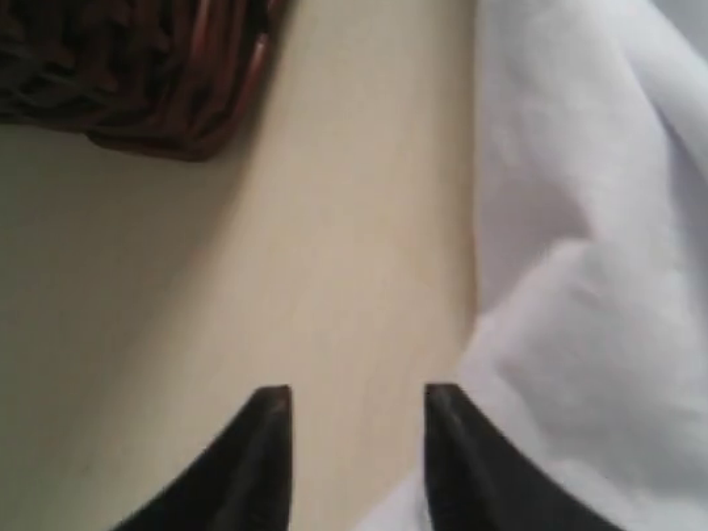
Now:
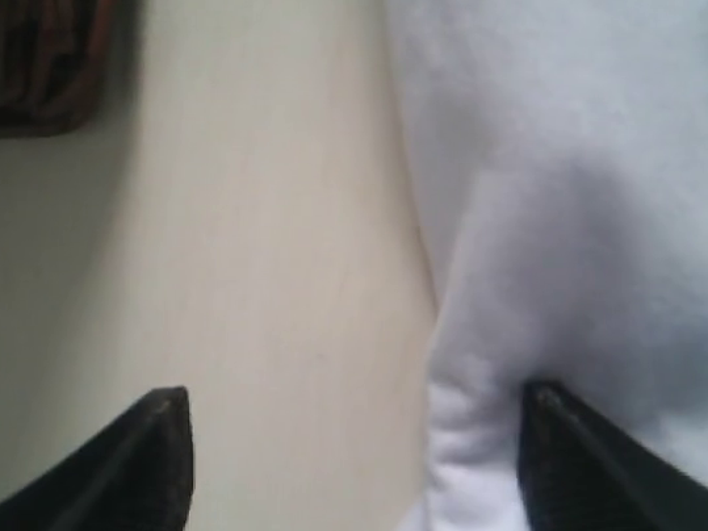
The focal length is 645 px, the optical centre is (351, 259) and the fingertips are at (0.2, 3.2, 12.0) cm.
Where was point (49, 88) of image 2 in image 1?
[202, 131]
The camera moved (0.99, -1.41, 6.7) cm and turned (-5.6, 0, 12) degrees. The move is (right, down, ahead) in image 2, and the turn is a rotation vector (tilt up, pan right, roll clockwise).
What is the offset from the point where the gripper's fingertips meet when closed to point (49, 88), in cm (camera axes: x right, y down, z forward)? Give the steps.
Same point in image 1: (202, 131)
Lens distortion: small
With the camera's turn undone = (202, 131) rotated by (5.6, 0, -12) degrees = (168, 99)
Parallax in x = 168 - 49 = 119 px
Pixels from centre = 168 - 351 = -183 px
Depth = (focal length × move right - pixels from centre × move ahead) / parallax = (645 × 0.99 - (-183) × 6.7) / 119 = (638.55 - (-1226.1)) / 119 = 1864.65 / 119 = 15.7 cm
Right of the camera = (x - centre x) × depth / focal length = (49 - 351) × 15.7 / 645 = -7.4 cm
Down from the camera = (y - centre y) × depth / focal length = (88 - 259) × 15.7 / 645 = -4.2 cm
From the fingertips = (right, down, depth) - fingertips = (-7.4, -4.2, 15.7) - (0.2, 3.2, 12.0) = (-7.6, -7.4, 3.7) cm
Is that point where the fingertips would close? no
